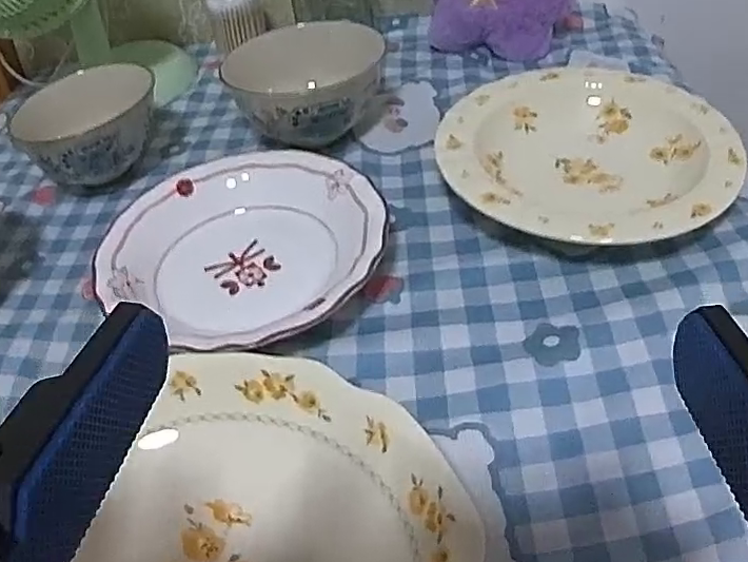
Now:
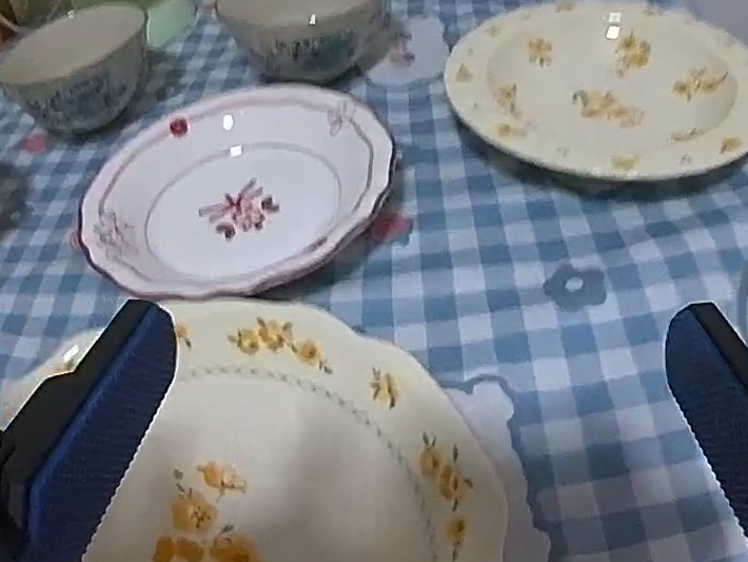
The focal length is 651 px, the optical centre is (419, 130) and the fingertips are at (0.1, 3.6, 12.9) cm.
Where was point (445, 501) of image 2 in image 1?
[431, 534]
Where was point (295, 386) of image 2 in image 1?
[296, 431]
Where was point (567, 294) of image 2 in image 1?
[545, 350]
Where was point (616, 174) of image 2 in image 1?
[593, 240]
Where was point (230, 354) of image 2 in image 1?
[236, 402]
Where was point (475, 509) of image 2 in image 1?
[457, 541]
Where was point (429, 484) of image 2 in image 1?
[416, 519]
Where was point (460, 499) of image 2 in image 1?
[444, 532]
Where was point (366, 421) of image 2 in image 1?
[360, 463]
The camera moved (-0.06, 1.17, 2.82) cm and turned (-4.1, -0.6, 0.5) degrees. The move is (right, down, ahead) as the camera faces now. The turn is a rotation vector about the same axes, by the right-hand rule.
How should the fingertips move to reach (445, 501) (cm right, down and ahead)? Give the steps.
Same point in image 1: (431, 534)
Lens distortion: too large to triangulate
Estimated depth ≈ 19.0 cm
Right of the camera ≈ 0.9 cm
Down from the camera ≈ 12.3 cm
From the fingertips = (right, down, depth) - fingertips = (0.9, 12.3, 19.0) - (0.1, 3.6, 12.9) = (0.8, 8.7, 6.1) cm
If I closed now, would that point be between the fingertips? no
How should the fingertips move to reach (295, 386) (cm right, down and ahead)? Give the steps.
Same point in image 1: (296, 431)
Lens distortion: too large to triangulate
Estimated depth ≈ 24.2 cm
Right of the camera ≈ -4.9 cm
Down from the camera ≈ 10.2 cm
From the fingertips = (right, down, depth) - fingertips = (-4.9, 10.2, 24.2) - (0.1, 3.6, 12.9) = (-5.0, 6.6, 11.3) cm
If I closed now, would that point be between the fingertips? no
